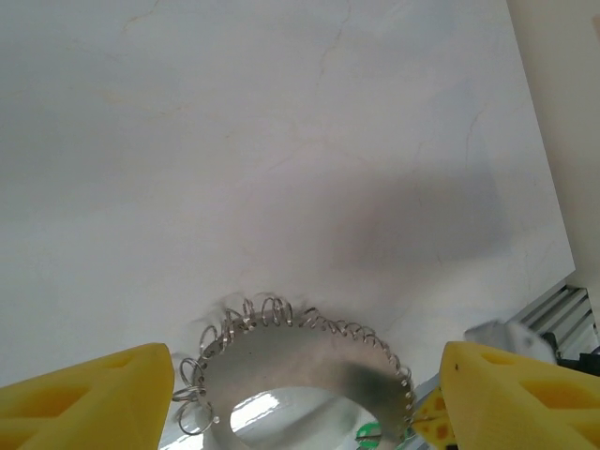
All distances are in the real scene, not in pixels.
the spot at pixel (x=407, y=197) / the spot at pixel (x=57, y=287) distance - 35 cm
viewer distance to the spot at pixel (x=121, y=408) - 7 cm
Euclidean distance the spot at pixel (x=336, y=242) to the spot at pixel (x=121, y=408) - 29 cm
